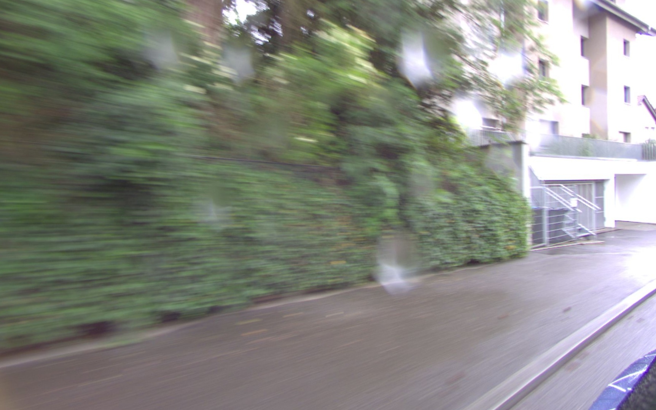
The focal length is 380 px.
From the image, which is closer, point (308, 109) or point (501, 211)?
point (308, 109)

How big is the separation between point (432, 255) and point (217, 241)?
4018 mm

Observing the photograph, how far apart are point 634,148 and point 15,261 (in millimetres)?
26174

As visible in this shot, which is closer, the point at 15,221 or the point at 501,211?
the point at 15,221

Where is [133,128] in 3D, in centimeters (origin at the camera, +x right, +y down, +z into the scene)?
(-162, -61, 309)

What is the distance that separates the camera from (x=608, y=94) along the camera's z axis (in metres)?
22.5

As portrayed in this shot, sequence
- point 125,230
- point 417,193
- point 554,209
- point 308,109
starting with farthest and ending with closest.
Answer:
point 554,209, point 417,193, point 308,109, point 125,230

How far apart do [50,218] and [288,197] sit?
2.59 metres

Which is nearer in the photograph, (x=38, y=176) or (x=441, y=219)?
(x=38, y=176)

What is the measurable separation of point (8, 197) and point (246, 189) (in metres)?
2.25

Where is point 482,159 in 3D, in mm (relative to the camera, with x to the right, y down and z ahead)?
(3700, -1060, 9158)

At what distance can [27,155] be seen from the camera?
3.15 m

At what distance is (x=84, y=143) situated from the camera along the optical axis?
137 inches

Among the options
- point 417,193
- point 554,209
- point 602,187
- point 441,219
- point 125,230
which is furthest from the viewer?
point 602,187

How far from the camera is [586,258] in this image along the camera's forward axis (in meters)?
8.94

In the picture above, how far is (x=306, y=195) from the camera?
17.1 feet

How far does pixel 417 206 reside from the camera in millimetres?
6360

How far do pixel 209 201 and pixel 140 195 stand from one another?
0.79 meters

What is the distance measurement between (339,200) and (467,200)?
338 cm

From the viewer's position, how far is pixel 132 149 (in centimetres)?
299

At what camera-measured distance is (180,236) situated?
3.84 meters

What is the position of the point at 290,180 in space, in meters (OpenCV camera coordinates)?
(-0.52, -0.33, 5.24)

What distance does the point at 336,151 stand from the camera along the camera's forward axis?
28.0ft
